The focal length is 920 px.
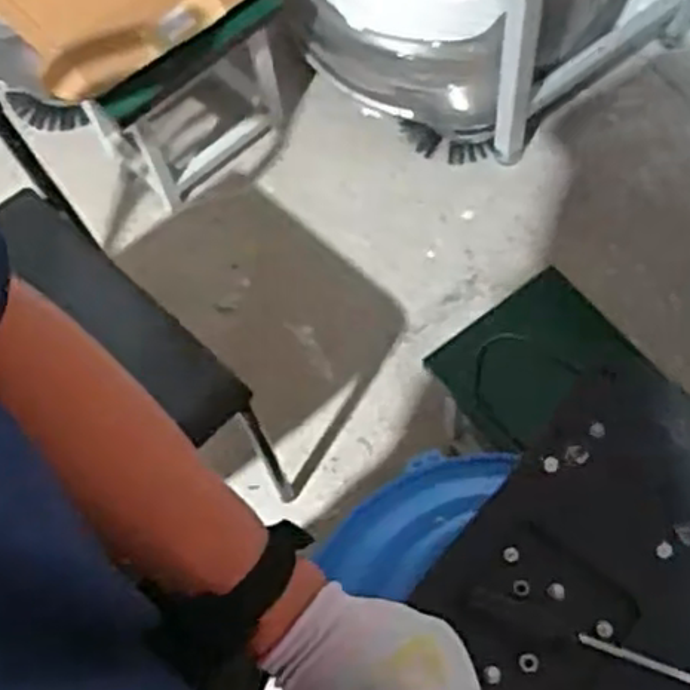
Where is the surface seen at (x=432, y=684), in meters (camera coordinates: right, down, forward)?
(0.043, 0.168, 0.441)

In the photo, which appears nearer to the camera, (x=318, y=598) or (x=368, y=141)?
(x=318, y=598)

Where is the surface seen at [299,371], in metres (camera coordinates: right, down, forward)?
(-0.078, 0.048, 1.613)

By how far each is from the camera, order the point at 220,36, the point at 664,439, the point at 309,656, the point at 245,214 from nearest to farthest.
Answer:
the point at 309,656 < the point at 664,439 < the point at 220,36 < the point at 245,214

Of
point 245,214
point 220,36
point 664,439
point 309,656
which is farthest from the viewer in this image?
point 245,214

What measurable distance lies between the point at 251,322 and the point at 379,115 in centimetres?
47.0

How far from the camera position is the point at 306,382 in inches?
63.13

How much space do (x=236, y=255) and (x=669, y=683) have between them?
129.6cm

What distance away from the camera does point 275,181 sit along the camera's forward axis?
1.76 meters

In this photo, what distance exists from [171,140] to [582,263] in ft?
2.54

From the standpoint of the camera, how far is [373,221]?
1.71 meters

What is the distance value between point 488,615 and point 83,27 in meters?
1.32

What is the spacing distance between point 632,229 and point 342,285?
0.52 meters

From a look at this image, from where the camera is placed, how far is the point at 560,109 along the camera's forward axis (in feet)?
6.08

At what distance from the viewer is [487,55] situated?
5.273 ft

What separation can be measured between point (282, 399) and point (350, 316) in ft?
0.62

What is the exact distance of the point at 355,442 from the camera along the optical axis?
1.49 metres

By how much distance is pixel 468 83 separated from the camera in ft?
5.43

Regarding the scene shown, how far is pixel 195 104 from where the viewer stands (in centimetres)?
178.6

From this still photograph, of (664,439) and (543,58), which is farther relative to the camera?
(543,58)

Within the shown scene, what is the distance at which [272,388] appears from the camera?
1606mm

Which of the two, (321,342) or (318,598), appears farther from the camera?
(321,342)

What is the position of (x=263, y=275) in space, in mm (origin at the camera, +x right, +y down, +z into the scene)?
(-142, -121, 1671)
